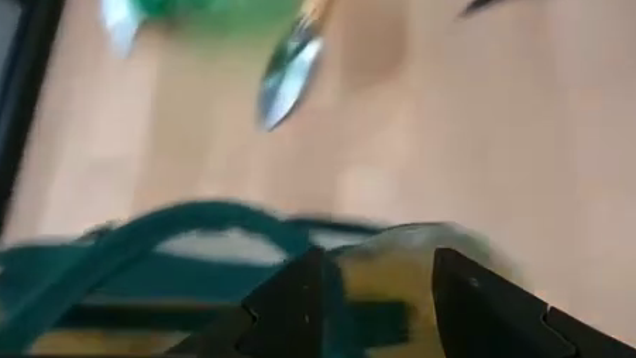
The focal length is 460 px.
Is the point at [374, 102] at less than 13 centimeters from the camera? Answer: no
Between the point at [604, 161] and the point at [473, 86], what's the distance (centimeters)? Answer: 9.0 centimeters
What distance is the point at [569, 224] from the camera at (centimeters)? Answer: 24.9 centimeters
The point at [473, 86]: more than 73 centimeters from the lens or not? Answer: no
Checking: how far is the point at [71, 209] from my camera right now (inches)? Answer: 12.6 inches
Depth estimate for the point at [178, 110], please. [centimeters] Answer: 33.4 centimeters
